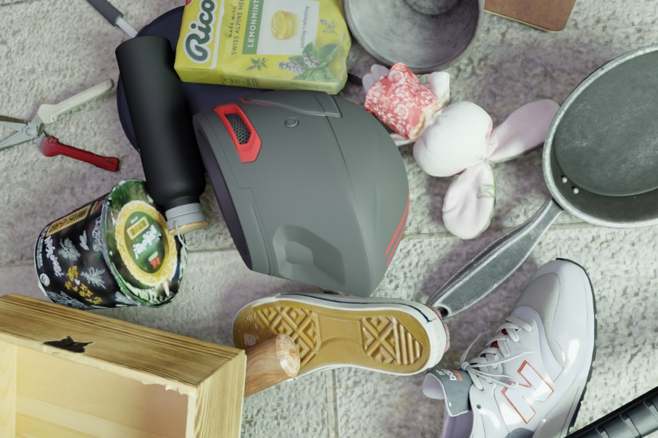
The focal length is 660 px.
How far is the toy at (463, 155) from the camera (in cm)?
65.7
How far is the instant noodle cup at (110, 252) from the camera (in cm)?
70.9
